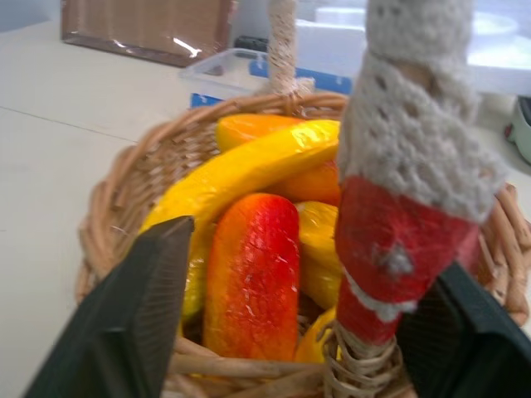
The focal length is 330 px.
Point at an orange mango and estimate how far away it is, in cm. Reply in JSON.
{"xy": [251, 303], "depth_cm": 14.5}
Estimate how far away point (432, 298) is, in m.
0.067
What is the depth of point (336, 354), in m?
0.077
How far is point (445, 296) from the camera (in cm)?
6.5
